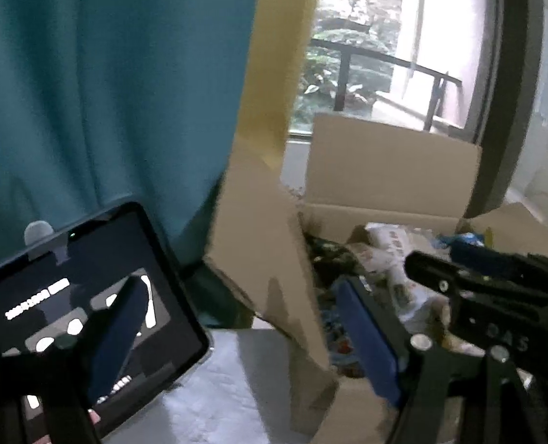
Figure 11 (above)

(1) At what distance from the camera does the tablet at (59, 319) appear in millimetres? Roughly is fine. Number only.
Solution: 176
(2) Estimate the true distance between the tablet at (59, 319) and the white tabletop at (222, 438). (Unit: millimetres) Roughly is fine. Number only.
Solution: 181
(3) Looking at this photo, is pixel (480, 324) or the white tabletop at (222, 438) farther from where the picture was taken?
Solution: white tabletop at (222, 438)
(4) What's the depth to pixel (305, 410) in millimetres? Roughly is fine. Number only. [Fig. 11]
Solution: 210
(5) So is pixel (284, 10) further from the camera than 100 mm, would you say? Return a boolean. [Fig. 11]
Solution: True
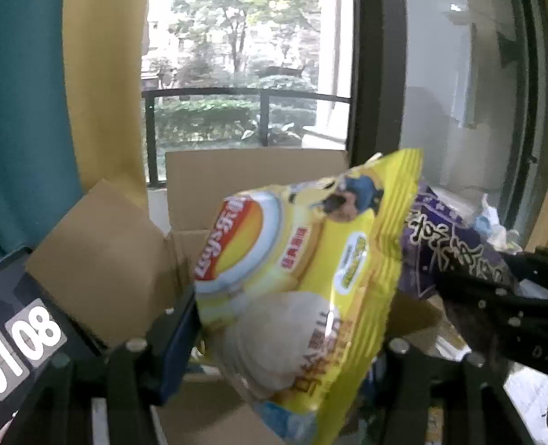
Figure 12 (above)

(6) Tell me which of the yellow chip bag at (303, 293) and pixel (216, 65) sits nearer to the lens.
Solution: yellow chip bag at (303, 293)
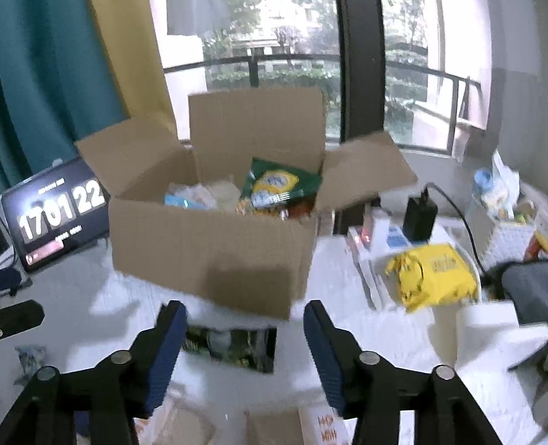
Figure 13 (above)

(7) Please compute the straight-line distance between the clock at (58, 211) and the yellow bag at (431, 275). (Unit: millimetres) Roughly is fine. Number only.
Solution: 612
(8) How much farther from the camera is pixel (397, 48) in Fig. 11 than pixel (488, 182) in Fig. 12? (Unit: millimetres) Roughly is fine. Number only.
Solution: 980
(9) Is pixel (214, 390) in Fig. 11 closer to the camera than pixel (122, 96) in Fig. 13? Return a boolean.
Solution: True
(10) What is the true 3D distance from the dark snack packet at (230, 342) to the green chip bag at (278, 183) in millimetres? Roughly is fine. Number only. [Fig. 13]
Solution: 201
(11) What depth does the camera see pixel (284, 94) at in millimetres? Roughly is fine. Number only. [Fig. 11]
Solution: 262
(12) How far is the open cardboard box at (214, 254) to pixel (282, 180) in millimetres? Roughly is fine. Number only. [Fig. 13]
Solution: 130
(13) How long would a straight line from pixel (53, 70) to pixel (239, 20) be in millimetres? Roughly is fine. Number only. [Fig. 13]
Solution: 1175
